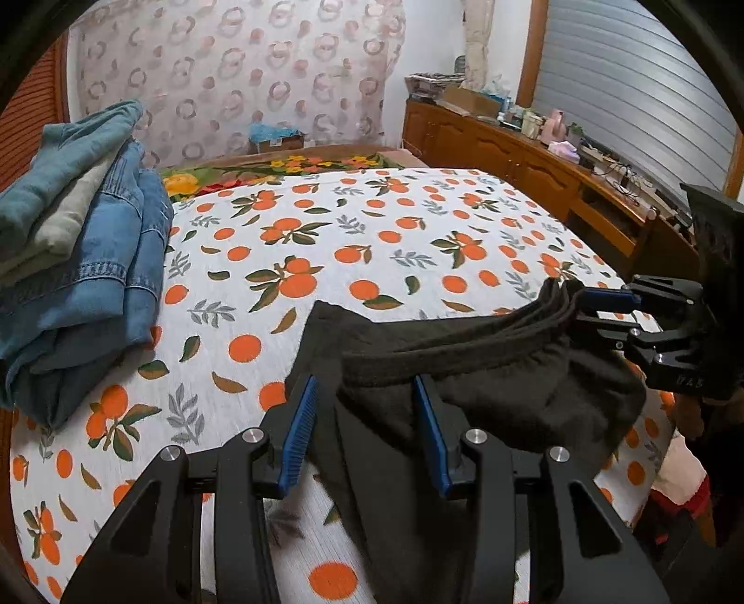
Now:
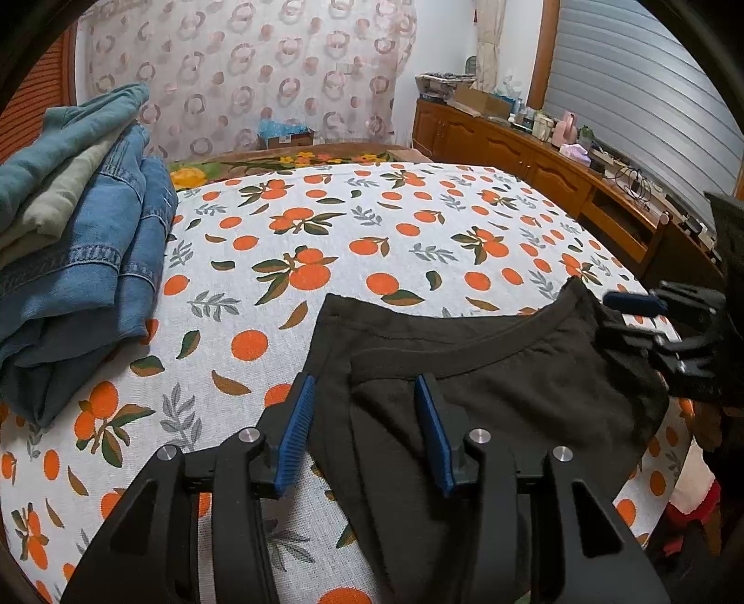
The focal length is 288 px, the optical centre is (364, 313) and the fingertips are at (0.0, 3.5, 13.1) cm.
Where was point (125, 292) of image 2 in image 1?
[131, 302]
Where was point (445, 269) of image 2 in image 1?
[424, 274]
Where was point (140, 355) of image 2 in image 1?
[147, 360]
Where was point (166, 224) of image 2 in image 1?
[164, 237]
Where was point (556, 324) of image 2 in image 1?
[542, 323]
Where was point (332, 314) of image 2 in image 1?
[320, 318]
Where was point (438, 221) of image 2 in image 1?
[419, 227]
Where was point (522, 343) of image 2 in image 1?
[509, 342]
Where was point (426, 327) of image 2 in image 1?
[404, 329]
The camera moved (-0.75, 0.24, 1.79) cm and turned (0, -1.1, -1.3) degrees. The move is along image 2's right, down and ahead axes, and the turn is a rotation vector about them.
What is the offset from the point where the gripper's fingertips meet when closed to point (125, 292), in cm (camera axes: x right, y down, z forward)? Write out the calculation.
In image 1: (131, 302)
Lens distortion: significant, but it mostly cancels in the depth
With the camera's turn undone = (131, 302) rotated by (0, 1.1, 1.3) degrees = (140, 297)
Parallax in x = 140 - 125 = 15 px
Pixels from centre = 140 - 364 = -224 px
Depth = (focal length * move right - pixels from centre * move ahead) / parallax = (288 * (-0.75) - (-224) * 1.79) / 15 = (-216 - (-400.96)) / 15 = 184.96 / 15 = 12.3 cm
Right of the camera ~ -13.8 cm
Down from the camera ~ -1.2 cm
Offset = (right, down, depth) - fingertips = (-13.8, -1.2, 12.3) - (0.0, 3.5, 13.1) = (-13.8, -4.7, -0.8) cm
Between the fingers? no
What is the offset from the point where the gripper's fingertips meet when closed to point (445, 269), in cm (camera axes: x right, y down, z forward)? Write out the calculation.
In image 1: (424, 274)
Lens distortion: too large to triangulate
Depth by eye ~ 20.2 cm
Right of the camera ~ 5.9 cm
Down from the camera ~ -3.2 cm
Offset = (right, down, depth) - fingertips = (5.9, -3.2, 20.2) - (0.0, 3.5, 13.1) = (5.9, -6.7, 7.1) cm
Between the fingers? no
